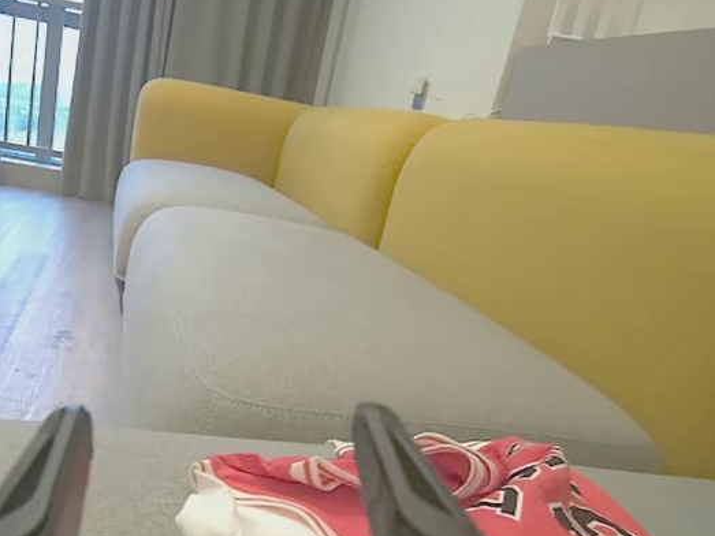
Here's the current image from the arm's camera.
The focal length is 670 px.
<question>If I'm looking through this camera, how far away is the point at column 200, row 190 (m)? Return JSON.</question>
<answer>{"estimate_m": 1.878}</answer>
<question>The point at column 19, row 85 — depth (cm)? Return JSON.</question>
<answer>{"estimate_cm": 335.9}</answer>
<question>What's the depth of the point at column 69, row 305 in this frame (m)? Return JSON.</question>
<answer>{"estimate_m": 1.724}</answer>
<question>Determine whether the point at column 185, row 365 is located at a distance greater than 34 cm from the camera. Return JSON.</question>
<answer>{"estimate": true}</answer>
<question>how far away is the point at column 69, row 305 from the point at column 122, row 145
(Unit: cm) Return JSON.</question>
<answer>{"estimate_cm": 191.4}</answer>
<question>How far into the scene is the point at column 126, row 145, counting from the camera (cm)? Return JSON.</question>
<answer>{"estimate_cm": 344.3}</answer>
